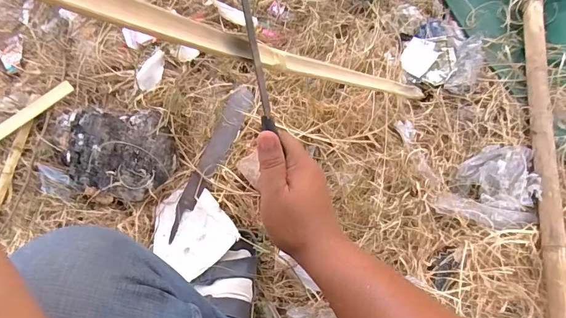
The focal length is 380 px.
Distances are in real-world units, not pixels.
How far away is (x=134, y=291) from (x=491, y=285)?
0.58m

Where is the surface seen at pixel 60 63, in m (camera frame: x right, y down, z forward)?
(-0.501, -0.215, 0.847)

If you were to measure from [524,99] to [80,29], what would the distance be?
3.146 ft

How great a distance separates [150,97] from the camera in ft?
2.48

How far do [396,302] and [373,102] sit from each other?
531 millimetres

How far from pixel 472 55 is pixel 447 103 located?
0.376 feet

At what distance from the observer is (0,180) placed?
0.73m

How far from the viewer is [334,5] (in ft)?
2.75

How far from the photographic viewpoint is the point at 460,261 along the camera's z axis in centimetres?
62.7

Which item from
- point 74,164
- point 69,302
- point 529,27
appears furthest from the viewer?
point 529,27

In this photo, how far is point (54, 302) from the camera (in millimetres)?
244

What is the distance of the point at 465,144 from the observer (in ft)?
2.33

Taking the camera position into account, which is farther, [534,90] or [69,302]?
[534,90]

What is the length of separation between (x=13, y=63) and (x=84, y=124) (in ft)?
1.08

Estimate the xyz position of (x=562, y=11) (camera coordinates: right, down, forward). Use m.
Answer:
(0.581, -0.307, 0.783)

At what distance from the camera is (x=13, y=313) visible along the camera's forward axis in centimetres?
16.8

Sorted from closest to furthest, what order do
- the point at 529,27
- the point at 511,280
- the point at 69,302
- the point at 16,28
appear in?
the point at 69,302
the point at 511,280
the point at 529,27
the point at 16,28

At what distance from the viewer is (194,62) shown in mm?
821

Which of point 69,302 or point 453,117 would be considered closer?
point 69,302

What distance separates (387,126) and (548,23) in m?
0.42

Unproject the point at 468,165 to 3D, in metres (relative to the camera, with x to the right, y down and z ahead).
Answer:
(0.333, 0.011, 0.675)

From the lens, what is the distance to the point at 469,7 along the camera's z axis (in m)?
0.80

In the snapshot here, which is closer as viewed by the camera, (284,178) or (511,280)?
(284,178)
